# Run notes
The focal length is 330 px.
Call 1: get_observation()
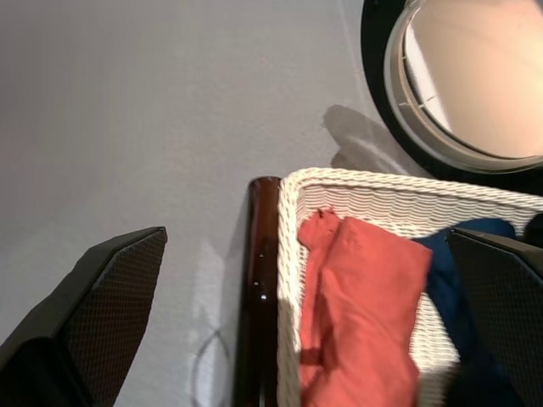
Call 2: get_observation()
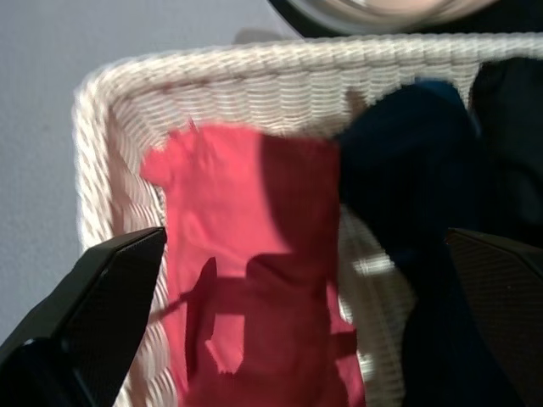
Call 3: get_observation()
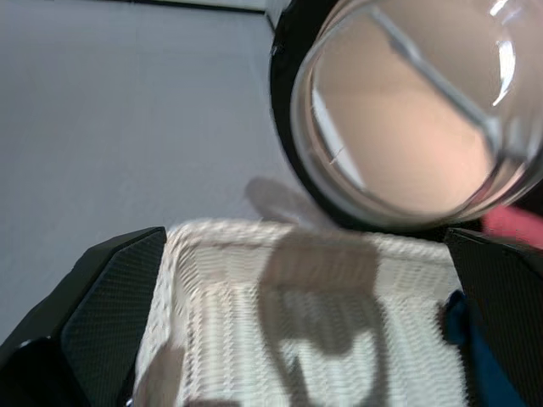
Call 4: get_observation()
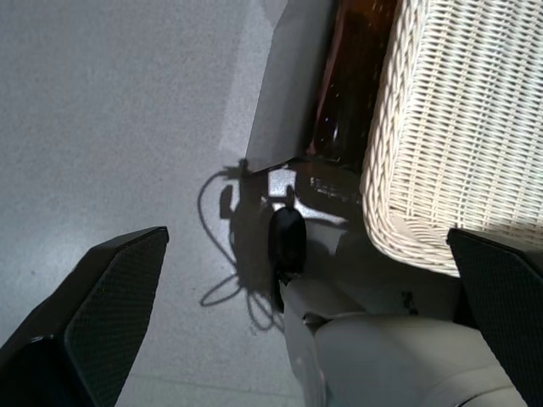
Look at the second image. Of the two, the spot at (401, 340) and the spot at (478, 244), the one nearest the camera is the spot at (478, 244).
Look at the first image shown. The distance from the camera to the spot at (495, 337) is 0.09m.
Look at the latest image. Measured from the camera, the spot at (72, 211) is 0.61m away.
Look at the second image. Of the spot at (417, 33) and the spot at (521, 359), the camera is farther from the spot at (417, 33).
